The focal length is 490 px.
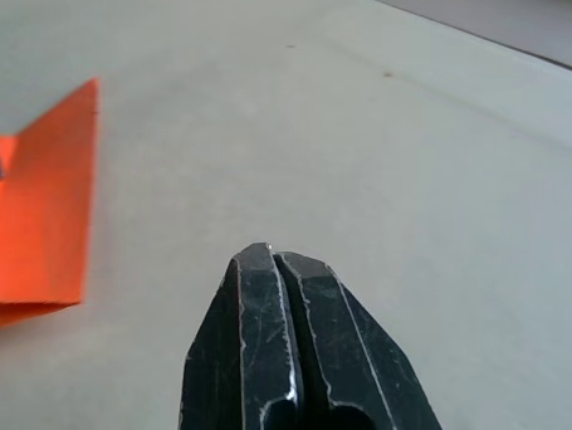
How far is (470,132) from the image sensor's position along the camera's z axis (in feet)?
0.688

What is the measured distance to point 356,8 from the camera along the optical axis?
0.280 meters

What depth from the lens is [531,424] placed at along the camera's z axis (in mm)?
133

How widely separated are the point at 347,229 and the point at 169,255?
0.066 m

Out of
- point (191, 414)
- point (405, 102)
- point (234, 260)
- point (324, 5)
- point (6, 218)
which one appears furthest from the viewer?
point (324, 5)

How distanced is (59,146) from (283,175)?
0.336ft

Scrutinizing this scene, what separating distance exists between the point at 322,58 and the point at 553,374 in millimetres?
174

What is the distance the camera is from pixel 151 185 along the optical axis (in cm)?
20.0

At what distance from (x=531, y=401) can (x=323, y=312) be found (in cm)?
9.5

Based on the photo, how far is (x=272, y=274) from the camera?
8.0 centimetres

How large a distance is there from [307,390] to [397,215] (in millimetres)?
128

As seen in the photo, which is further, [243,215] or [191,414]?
[243,215]

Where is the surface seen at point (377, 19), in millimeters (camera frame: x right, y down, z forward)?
(50, -107, 271)

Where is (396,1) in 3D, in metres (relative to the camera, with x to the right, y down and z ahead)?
(0.062, -0.120, 0.279)

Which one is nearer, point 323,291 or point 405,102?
point 323,291

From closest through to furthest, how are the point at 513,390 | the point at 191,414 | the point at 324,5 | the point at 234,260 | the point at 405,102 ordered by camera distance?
the point at 191,414 < the point at 234,260 < the point at 513,390 < the point at 405,102 < the point at 324,5

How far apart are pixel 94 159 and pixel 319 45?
0.427 ft

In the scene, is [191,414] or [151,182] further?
[151,182]

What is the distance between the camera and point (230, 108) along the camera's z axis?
0.757 ft

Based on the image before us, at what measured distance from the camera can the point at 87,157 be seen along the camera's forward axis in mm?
207

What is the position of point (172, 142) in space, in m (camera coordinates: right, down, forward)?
(-0.051, -0.033, 0.217)

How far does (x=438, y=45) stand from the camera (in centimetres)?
25.1

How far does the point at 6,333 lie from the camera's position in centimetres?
15.5
